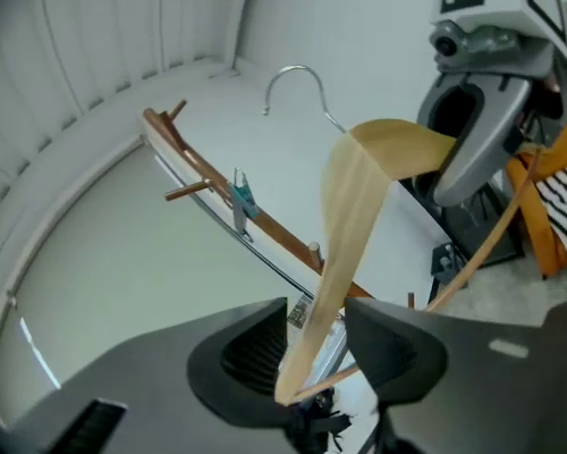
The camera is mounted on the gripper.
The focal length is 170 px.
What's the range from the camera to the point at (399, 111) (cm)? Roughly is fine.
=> 83
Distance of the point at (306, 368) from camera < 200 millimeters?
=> yes
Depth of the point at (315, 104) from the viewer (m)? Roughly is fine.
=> 1.18
